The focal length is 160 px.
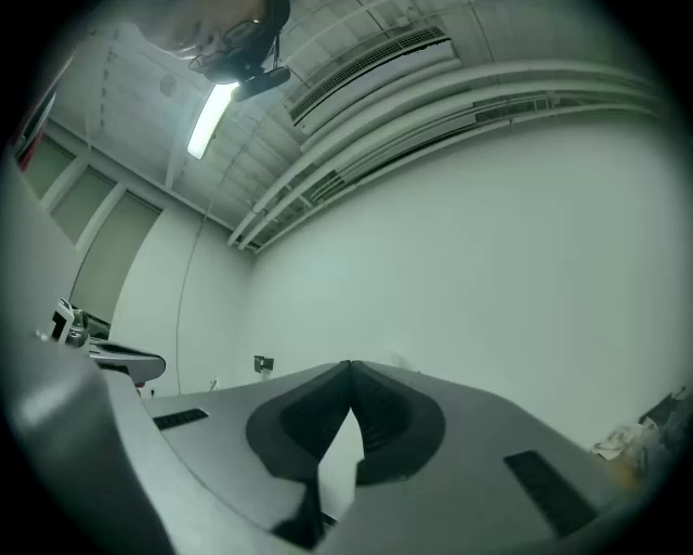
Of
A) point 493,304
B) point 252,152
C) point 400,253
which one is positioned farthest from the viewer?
point 252,152

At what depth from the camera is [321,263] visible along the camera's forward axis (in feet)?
4.531

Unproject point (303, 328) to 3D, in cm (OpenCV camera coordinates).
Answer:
(-34.5, 41.0, 121.0)

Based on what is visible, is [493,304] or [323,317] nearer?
[493,304]

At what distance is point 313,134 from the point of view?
3.785 ft

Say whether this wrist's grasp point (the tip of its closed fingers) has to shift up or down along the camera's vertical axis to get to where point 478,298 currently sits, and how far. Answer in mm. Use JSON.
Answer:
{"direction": "down", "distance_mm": 46}

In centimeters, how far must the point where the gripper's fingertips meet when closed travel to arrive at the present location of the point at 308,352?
113.9

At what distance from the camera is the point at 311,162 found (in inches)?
51.21

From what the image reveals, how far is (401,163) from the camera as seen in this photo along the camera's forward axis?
1.223 meters

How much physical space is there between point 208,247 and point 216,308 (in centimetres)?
96.3

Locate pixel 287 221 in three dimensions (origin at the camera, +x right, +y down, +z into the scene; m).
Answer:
(-0.959, -0.859, 2.425)

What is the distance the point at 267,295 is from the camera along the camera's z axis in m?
1.787

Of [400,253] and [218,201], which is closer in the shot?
[400,253]

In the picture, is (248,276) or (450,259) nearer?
(450,259)

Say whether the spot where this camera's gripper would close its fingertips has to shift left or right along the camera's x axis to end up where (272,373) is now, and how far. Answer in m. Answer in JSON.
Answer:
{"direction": "left", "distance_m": 0.668}

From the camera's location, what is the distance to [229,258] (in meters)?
2.311

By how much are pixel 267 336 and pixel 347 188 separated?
167.3cm

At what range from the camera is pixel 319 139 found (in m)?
1.178

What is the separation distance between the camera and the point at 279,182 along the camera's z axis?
57.57 inches

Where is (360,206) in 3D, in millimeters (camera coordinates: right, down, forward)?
(104, -614, 1378)

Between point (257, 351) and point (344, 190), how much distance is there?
1903 mm

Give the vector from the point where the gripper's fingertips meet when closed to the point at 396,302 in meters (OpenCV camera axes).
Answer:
(0.265, 0.090, 0.736)

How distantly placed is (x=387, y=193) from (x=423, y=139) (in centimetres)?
66.8

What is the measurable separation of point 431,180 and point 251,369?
241.0cm

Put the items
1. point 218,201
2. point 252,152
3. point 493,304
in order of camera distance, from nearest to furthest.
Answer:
point 493,304
point 252,152
point 218,201

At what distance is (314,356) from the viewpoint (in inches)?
41.17

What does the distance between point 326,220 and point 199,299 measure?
6.647 ft
